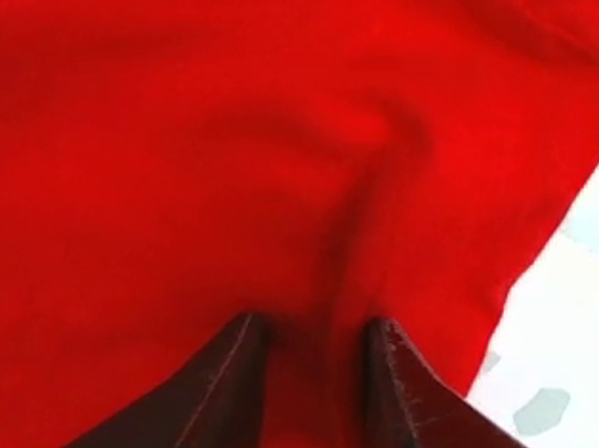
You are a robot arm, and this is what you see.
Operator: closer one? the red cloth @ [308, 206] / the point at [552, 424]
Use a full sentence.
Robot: Of the red cloth @ [308, 206] and the point at [552, 424], the camera is closer to the red cloth @ [308, 206].
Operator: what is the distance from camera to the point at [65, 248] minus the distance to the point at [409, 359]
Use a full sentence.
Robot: The camera's distance to the point at [65, 248] is greater than its distance to the point at [409, 359] by 0.023m.
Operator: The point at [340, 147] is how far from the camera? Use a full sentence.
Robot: From the look of it, the point at [340, 147] is 0.138m from the camera.
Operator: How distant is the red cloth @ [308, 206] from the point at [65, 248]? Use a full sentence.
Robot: The point at [65, 248] and the red cloth @ [308, 206] are 0.045m apart.
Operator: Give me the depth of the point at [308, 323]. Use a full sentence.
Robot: From the lens, the point at [308, 323] is about 0.148m away.
